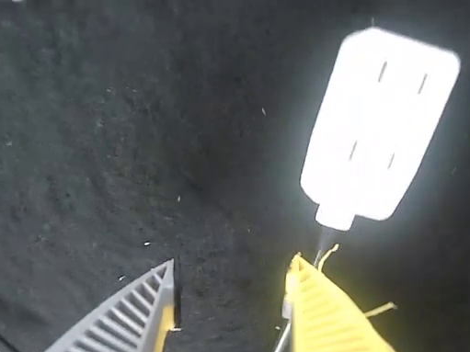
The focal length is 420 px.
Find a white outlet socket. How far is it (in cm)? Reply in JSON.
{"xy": [380, 124], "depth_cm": 12.0}
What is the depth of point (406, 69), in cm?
11.6
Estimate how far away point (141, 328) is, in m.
0.097
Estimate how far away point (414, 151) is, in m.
0.122
